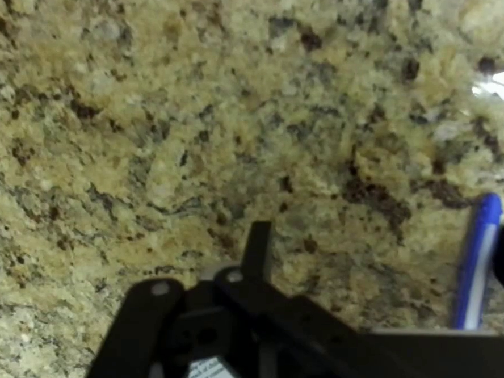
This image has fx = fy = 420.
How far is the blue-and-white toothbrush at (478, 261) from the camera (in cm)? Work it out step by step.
Real size ~ 1.0 cm
Endpoints: (462, 258), (489, 264)
Apparent size = sqrt((489 - 462)**2 + (264 - 258)**2) = 28 px
Depth = focal length * real size / apparent size = 420 * 1.0 / 28 = 15.0 cm
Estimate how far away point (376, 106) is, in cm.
15.3
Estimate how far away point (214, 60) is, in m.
0.159
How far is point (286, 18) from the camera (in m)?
0.149
